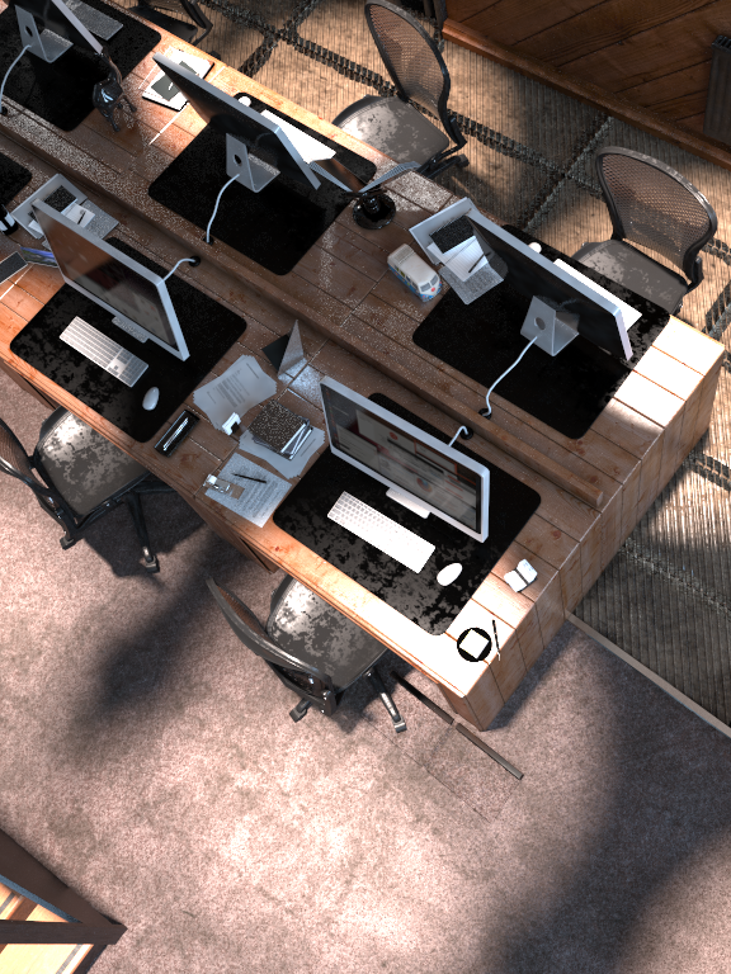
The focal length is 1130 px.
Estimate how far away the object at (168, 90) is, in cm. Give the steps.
Opposite edges: (191, 55), (162, 105)
Real span ~ 27.5 cm
Apparent span = sqrt((191 - 162)**2 + (105 - 55)**2) = 58 px
Depth = focal length * real span / apparent span = 1130 * 27.5 / 58 = 535.8 cm
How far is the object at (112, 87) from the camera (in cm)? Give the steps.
Opposite edges: (103, 46), (134, 121)
Real span ~ 37.3 cm
Apparent span = sqrt((134 - 103)**2 + (121 - 46)**2) = 81 px
Depth = focal length * real span / apparent span = 1130 * 37.3 / 81 = 520.4 cm
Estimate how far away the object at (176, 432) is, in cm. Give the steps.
Opposite edges: (193, 412), (160, 453)
Real span ~ 21.6 cm
Apparent span = sqrt((193 - 160)**2 + (453 - 412)**2) = 53 px
Depth = focal length * real span / apparent span = 1130 * 21.6 / 53 = 460.5 cm
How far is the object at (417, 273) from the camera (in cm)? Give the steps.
Opposite edges: (392, 251), (436, 294)
Real span ~ 25.7 cm
Apparent span = sqrt((436 - 392)**2 + (294 - 251)**2) = 62 px
Depth = focal length * real span / apparent span = 1130 * 25.7 / 62 = 468.4 cm
